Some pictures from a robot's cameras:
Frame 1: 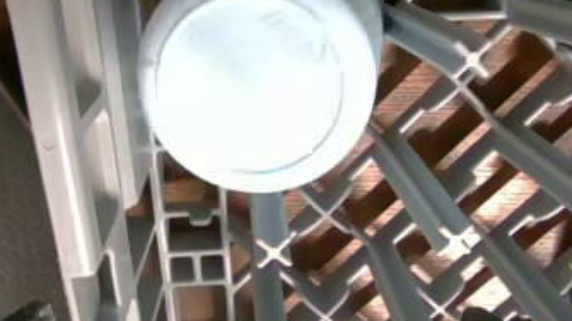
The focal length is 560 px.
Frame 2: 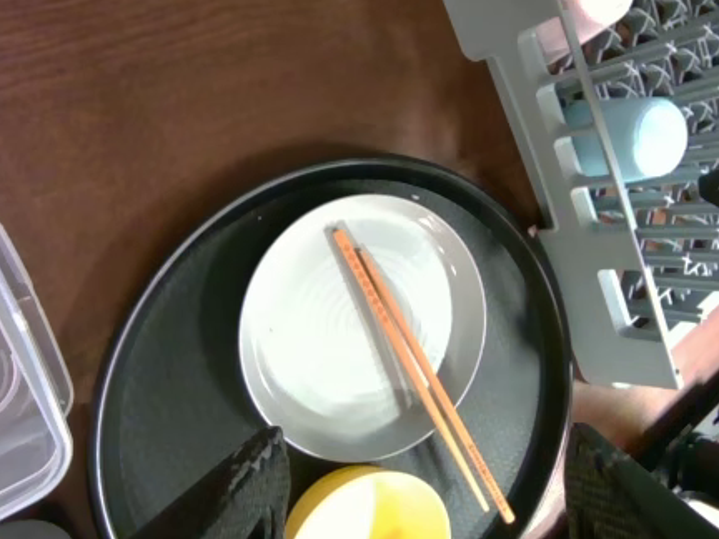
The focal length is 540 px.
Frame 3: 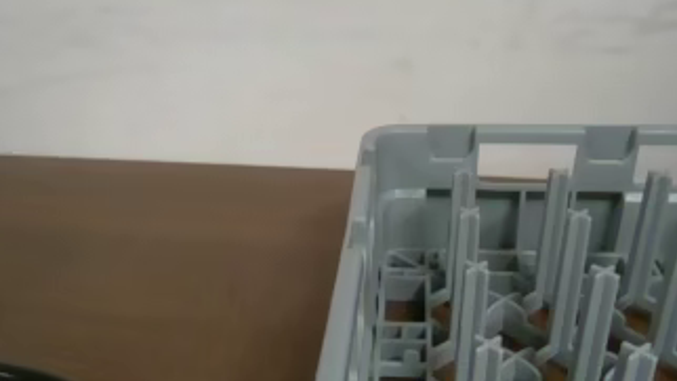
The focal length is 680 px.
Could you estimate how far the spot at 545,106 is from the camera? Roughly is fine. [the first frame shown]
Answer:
Around 23 cm.
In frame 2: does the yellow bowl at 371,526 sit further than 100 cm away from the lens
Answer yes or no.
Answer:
no
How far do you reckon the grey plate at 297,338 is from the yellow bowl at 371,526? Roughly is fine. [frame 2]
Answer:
I get 15 cm.
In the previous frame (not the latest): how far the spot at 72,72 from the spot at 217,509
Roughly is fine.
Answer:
approx 33 cm
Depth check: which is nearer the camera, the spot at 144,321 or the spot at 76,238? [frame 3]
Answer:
Should be the spot at 144,321.
